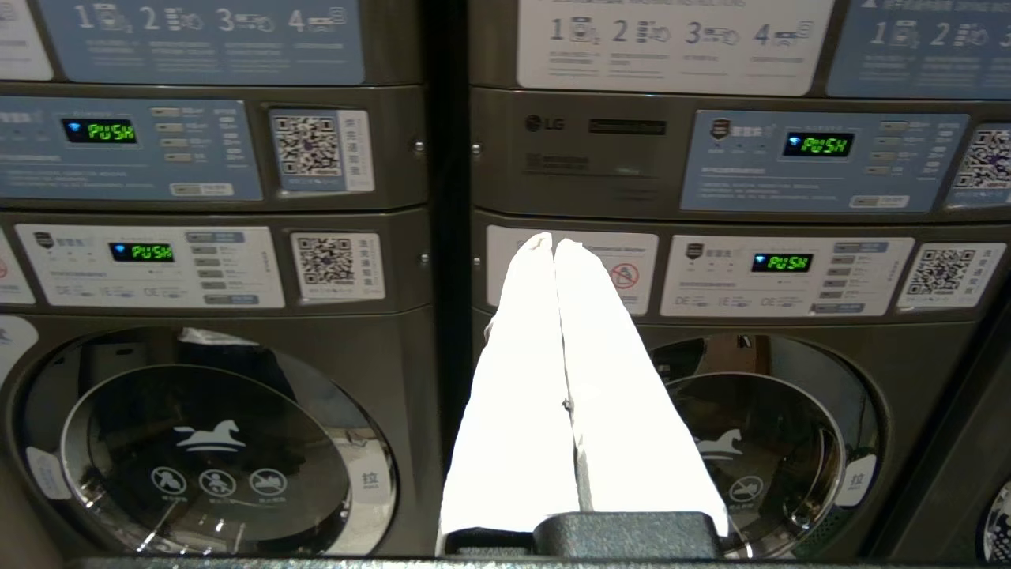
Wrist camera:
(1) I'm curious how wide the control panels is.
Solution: 10.8 cm.
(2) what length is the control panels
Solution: 28.3 cm.
